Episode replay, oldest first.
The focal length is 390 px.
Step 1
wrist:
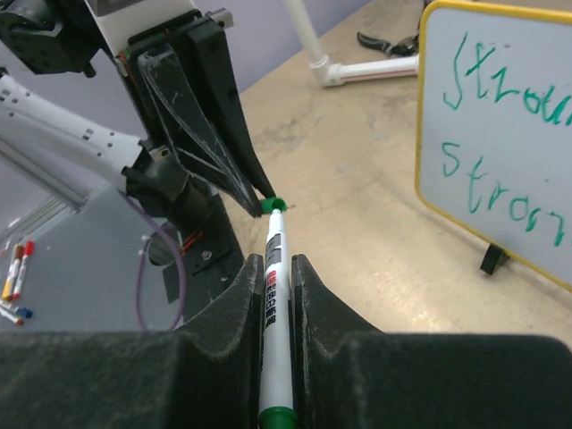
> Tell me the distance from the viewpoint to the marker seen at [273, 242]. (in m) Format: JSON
{"estimate_m": 0.171}
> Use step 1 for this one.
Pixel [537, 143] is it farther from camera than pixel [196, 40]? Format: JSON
{"estimate": true}
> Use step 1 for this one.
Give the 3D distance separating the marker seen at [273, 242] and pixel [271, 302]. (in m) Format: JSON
{"estimate_m": 0.053}
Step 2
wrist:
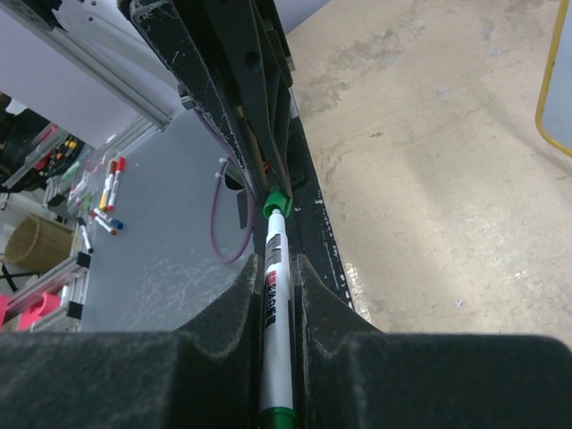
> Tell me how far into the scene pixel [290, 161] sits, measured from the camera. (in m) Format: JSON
{"estimate_m": 0.547}
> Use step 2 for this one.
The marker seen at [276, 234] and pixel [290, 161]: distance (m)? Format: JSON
{"estimate_m": 0.378}
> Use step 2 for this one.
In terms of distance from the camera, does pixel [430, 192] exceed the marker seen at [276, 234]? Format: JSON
{"estimate": true}
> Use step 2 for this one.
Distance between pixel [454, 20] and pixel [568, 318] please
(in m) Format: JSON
{"estimate_m": 0.387}
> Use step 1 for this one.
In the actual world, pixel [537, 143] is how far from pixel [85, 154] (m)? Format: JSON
{"estimate_m": 0.488}
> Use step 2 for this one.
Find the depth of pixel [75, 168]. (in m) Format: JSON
{"estimate_m": 1.137}
